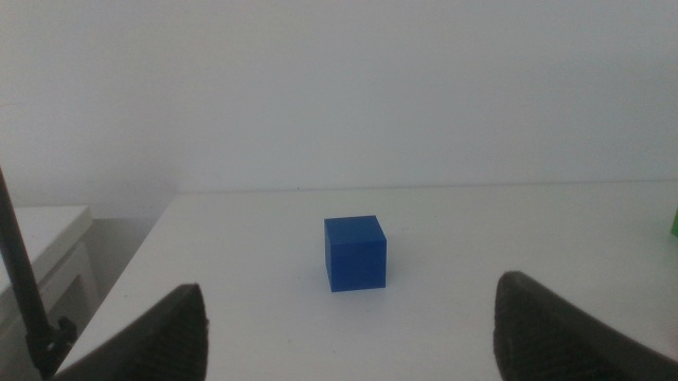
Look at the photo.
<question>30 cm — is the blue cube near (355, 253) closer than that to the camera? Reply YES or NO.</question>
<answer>NO.</answer>
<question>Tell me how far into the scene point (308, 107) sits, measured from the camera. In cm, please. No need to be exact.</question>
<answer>Around 62 cm.</answer>
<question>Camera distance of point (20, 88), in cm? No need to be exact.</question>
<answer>Around 60 cm.</answer>
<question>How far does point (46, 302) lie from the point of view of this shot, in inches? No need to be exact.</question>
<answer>Around 21 in.</answer>
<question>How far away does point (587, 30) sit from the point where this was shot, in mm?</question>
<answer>Around 584 mm.</answer>
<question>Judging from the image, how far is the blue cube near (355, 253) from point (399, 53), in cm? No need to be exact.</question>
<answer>Around 28 cm.</answer>
